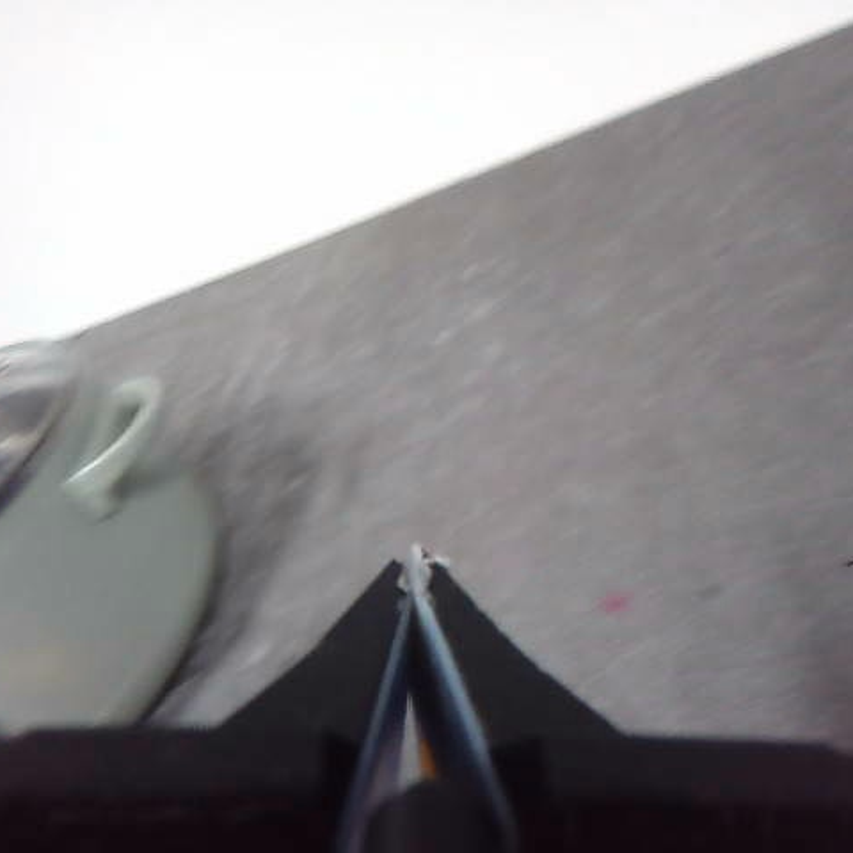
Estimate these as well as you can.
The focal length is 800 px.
The pot at (7, 569) is at a depth of 327 mm.
Laterally, the pot at (7, 569) lies away from the gripper tips by 167 mm left.
